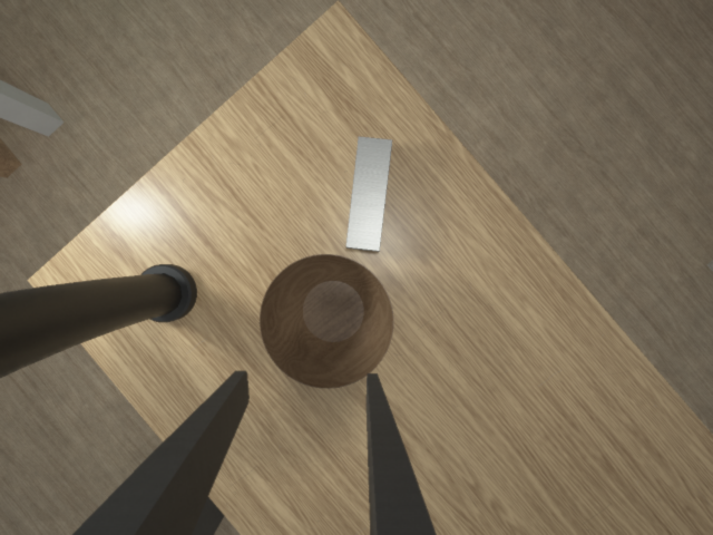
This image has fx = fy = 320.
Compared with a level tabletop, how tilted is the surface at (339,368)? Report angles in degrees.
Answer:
65
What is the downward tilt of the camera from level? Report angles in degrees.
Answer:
88
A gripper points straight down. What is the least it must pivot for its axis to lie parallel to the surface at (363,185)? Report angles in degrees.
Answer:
90
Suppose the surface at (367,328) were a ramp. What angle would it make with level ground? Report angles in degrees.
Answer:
49
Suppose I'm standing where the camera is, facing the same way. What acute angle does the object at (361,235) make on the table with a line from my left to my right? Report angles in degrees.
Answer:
83
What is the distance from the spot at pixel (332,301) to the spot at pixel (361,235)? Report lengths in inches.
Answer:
5
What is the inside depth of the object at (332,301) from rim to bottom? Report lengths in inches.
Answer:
3
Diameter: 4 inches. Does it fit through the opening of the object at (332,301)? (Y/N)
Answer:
Y
